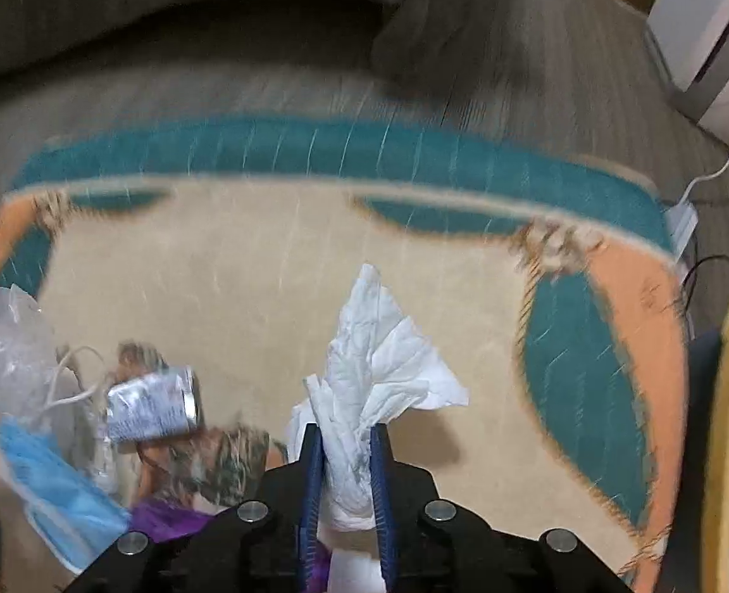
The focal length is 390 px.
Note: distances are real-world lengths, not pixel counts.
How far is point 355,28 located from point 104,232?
669 mm

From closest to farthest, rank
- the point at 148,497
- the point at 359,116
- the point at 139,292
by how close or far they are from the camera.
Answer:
the point at 148,497, the point at 139,292, the point at 359,116

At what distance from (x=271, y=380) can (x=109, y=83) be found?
88.2 centimetres

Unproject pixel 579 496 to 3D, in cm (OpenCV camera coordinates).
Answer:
(10.1, 8.7, 14.1)

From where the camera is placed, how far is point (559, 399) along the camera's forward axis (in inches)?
6.25

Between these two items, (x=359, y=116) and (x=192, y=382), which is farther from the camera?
(x=359, y=116)

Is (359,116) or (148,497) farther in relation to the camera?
(359,116)

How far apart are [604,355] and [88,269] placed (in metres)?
0.295

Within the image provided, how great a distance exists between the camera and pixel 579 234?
0.601 ft

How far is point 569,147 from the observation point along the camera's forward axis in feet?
1.696

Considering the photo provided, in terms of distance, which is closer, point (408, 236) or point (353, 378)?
point (353, 378)

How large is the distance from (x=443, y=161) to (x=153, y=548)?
0.672 ft

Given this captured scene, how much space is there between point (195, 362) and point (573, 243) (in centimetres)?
20.2

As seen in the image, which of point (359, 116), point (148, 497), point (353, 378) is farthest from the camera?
point (359, 116)

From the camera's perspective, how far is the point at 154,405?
0.163 m

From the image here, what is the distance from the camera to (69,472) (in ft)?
0.417

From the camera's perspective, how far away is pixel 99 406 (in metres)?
0.171

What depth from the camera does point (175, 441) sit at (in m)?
0.165

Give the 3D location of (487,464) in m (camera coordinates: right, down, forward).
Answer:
(0.055, 0.072, 0.153)

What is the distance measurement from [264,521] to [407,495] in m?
0.033

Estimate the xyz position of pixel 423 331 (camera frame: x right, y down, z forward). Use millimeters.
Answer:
(27, 15, 176)

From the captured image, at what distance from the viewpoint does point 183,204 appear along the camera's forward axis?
20.5 cm

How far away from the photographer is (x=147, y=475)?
0.520 feet
